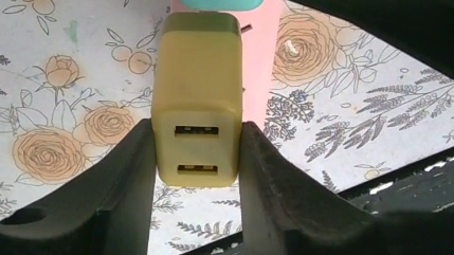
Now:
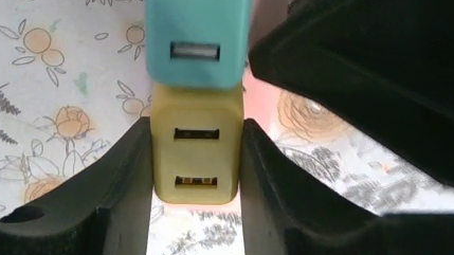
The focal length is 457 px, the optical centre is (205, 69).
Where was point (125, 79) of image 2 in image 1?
[114, 27]
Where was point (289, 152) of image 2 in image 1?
[268, 96]
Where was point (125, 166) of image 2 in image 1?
on the gripper
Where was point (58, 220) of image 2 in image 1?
on the gripper
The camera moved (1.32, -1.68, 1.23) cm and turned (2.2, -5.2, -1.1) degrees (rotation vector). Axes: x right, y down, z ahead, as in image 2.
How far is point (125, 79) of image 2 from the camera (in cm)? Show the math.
Same point in image 1: (114, 27)
Lens distortion: small
Corrected for the turn = (114, 27) rotated by (-2.2, 5.2, 1.1) degrees = (157, 44)
Parallax in y = 44 - 79 = -35 px
Pixels from centre = 44 - 69 = -25 px
Depth = (focal length · move down - pixels from centre · move ahead) / parallax = (457 · (-1.68) - (-25) · 1.23) / (-35) = (-767.76 - (-30.75)) / (-35) = -737.01 / (-35) = 21.1 cm
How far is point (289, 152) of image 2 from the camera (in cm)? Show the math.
Same point in image 1: (268, 96)
Lens distortion: small
Corrected for the turn = (268, 96) rotated by (-2.2, 5.2, 1.1) degrees = (310, 116)
Parallax in y = 116 - 152 = -36 px
Pixels from centre = 116 - 69 = 47 px
Depth = (focal length · move down - pixels from centre · move ahead) / parallax = (457 · (-1.68) - 47 · 1.23) / (-36) = (-767.76 - 57.81) / (-36) = -825.57 / (-36) = 22.9 cm
